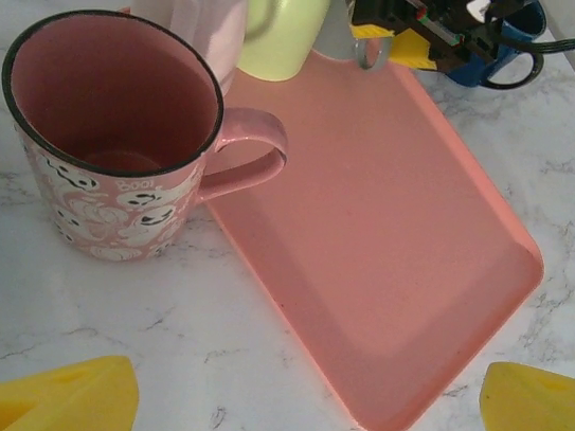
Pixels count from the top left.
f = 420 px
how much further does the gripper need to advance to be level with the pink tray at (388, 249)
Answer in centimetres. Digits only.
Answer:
24.0
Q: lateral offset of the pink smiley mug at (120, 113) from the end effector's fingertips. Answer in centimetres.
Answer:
left by 11.2
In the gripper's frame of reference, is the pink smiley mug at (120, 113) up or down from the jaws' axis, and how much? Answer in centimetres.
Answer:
up by 2.5
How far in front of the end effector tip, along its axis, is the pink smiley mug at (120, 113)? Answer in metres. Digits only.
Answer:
0.178
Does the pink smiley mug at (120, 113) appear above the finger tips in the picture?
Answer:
yes
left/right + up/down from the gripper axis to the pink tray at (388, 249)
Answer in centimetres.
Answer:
right by 6.4; down by 9.8
